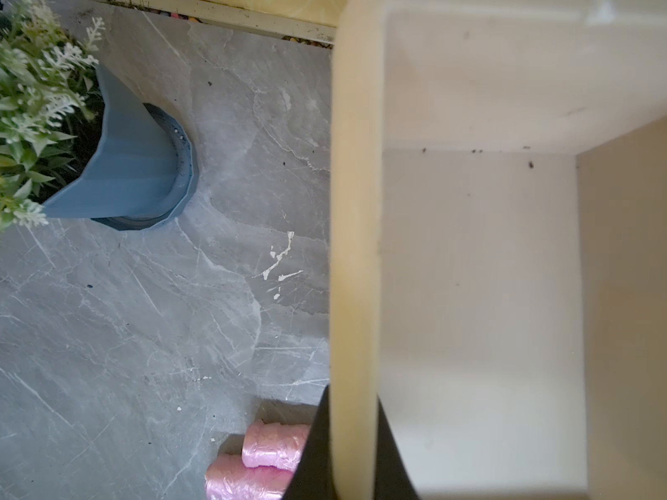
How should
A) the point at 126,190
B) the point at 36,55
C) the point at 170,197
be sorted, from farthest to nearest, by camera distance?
1. the point at 170,197
2. the point at 126,190
3. the point at 36,55

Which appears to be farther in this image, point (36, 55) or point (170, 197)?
point (170, 197)

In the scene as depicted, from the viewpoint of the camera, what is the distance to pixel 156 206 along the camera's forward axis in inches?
12.52

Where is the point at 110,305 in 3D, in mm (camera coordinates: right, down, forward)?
(-249, 57, 327)

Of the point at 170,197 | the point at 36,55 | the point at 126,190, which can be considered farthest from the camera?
the point at 170,197

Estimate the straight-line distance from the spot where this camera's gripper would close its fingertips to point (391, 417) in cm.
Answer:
10.3

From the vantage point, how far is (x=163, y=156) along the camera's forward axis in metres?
0.282

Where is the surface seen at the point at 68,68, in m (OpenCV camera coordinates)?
(-0.159, -0.102, 0.172)

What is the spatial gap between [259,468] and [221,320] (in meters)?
0.150

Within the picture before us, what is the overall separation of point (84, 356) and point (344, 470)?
0.388m

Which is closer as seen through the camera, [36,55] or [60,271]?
[36,55]

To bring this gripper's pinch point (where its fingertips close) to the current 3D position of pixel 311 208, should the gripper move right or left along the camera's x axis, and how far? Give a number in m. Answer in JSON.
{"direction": "left", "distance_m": 0.029}

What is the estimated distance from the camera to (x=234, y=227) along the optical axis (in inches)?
12.95

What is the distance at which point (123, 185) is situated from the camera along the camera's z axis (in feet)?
0.790

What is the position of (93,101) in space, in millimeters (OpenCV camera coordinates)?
(-169, -98, 202)

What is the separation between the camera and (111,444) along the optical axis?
324mm

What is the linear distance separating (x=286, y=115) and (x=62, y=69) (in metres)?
0.200

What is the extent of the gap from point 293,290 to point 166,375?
0.167 m

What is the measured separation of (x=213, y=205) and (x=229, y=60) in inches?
6.40

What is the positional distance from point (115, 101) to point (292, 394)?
0.304 m

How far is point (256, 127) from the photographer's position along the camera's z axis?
0.331 meters

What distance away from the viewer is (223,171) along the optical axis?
33.0cm

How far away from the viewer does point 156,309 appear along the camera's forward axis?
1.072 feet

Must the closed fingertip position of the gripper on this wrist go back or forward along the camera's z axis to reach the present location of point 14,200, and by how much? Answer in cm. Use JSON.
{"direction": "forward", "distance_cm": 7.6}

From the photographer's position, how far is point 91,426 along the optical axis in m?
0.325

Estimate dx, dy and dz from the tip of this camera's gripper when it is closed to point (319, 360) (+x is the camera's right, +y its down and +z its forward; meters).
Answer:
(-0.019, 0.071, 0.230)

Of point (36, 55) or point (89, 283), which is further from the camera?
point (89, 283)
